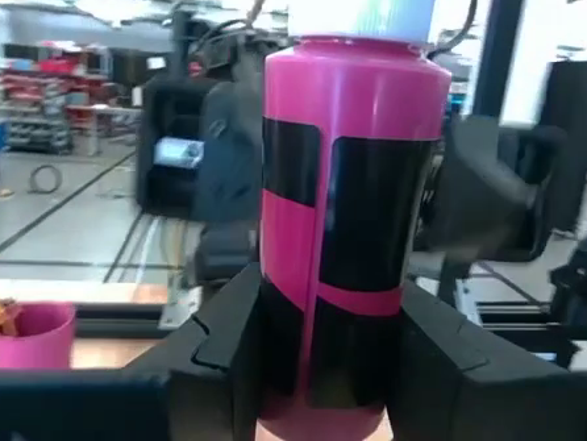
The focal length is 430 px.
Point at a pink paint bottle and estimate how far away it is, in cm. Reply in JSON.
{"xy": [356, 92], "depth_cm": 6.6}
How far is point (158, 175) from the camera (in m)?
0.190
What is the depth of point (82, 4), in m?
4.620
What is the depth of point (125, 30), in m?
4.823
